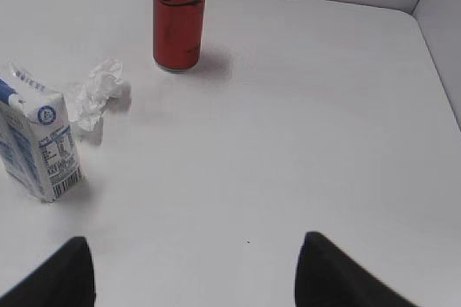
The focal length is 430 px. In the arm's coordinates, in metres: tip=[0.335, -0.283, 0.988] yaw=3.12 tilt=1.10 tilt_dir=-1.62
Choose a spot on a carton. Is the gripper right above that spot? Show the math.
Carton: at (33, 139)
Going straight down, the gripper lands: below the image
Error right in the image ≈ -0.109 m
Error up in the image ≈ 0.162 m
Image right, in the arm's axes = (cos(yaw), sin(yaw)) = (cos(3.12), sin(3.12)) = (-1.000, 0.022)
Image up, in the arm's axes = (-sin(yaw), cos(yaw)) = (-0.022, -1.000)
Move = error right · image right + error up · image up = -0.109 · (-1.000, 0.022) + 0.162 · (-0.022, -1.000) = (0.105, -0.164) m
Target = tip + move = (0.335, -0.283) + (0.105, -0.164) = (0.440, -0.447) m
Distance to move = √(0.105² + (-0.164)²) = 0.195 m
Lined up (within 0.02 m)? 0.195 ≥ 0.02, so no
